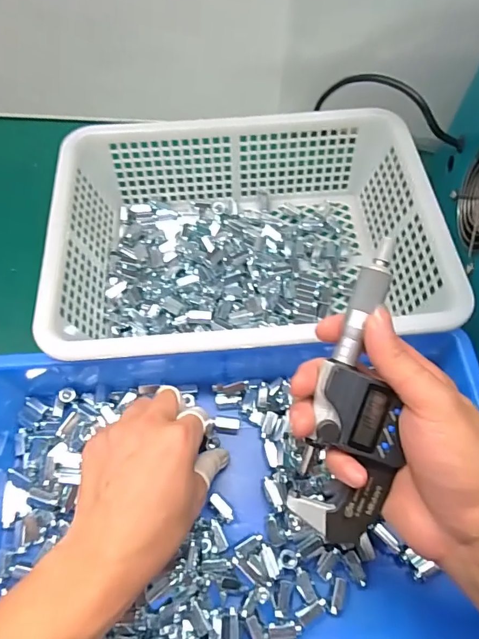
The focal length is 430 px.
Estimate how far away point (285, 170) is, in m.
0.349
